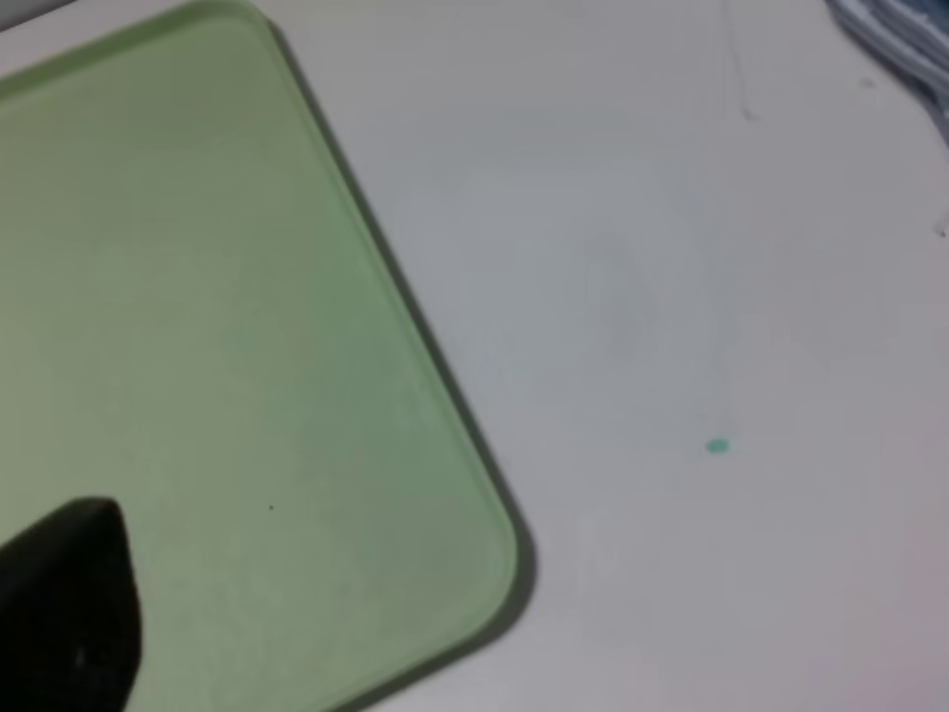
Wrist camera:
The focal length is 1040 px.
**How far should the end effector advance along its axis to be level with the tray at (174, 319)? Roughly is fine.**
~13 inches.

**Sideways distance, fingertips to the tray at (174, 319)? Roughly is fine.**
Left 6 inches.

